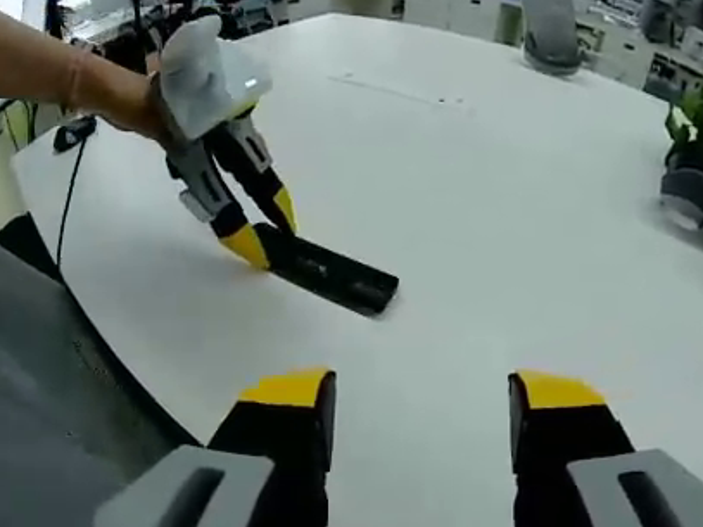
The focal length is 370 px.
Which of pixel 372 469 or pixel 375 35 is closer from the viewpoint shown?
pixel 372 469

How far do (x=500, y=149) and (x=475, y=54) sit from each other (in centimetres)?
51.2

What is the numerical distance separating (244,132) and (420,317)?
0.718ft

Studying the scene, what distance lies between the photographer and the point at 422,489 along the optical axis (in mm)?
205

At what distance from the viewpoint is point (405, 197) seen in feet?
1.308

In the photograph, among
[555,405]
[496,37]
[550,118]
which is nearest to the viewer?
[555,405]

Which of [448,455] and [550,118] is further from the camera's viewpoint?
[550,118]

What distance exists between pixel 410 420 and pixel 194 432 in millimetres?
158

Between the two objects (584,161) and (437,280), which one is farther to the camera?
(584,161)

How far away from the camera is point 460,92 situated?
60.6 centimetres

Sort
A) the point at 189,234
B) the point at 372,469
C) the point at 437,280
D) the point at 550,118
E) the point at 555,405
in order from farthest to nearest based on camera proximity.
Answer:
the point at 550,118, the point at 189,234, the point at 437,280, the point at 372,469, the point at 555,405

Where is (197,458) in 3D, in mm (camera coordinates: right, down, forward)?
(-37, 45, 70)

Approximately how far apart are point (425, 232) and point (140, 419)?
1.046 ft

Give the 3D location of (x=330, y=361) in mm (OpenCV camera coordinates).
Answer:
(-18, 75, 274)

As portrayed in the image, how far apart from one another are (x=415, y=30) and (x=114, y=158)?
94.3 cm

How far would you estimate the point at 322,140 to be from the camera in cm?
48.6

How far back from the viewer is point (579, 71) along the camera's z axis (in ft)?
2.531

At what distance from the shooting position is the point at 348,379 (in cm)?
26.3

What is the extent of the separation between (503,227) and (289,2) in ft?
11.513

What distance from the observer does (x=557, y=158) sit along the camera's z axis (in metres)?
0.457

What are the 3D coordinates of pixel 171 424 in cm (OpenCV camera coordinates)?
(-14.1, 12.5, 23.7)

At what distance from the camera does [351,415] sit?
0.244 meters

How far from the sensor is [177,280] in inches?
12.87
